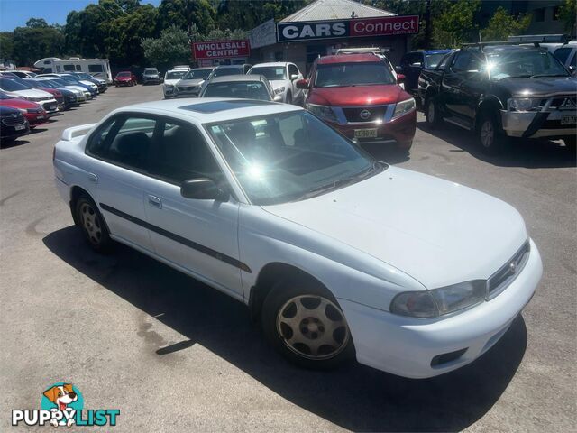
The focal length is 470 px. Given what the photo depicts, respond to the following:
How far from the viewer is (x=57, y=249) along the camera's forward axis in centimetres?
520

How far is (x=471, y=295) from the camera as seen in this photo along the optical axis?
256 centimetres

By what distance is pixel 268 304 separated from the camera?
3020mm

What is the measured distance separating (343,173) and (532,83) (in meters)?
5.78

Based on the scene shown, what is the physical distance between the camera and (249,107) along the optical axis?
4.06 metres

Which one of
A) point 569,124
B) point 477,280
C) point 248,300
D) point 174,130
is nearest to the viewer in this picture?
point 477,280

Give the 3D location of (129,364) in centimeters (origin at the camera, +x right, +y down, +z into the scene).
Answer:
(-108, 100, 321)

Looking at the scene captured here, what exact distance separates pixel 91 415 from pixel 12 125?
12.0 metres

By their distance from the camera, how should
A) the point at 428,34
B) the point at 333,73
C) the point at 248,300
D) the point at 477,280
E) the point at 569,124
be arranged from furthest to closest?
the point at 428,34, the point at 333,73, the point at 569,124, the point at 248,300, the point at 477,280

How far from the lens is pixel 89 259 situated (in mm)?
4887

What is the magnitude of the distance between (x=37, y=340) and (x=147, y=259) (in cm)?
146

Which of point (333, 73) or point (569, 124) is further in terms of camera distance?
point (333, 73)

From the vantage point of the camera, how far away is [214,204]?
10.7 feet

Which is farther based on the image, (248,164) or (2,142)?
(2,142)

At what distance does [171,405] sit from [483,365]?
1.97m

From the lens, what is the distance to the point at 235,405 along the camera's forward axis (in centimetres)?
280

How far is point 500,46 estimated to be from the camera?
9.27 m

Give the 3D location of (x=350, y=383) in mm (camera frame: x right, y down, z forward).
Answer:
(384, 1041, 2947)

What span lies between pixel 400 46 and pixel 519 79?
22.8 metres

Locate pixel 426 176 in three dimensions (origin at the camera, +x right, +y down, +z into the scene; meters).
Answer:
(1.17, -0.34, 4.00)

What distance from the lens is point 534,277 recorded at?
119 inches

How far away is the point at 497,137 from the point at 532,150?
1.24 m
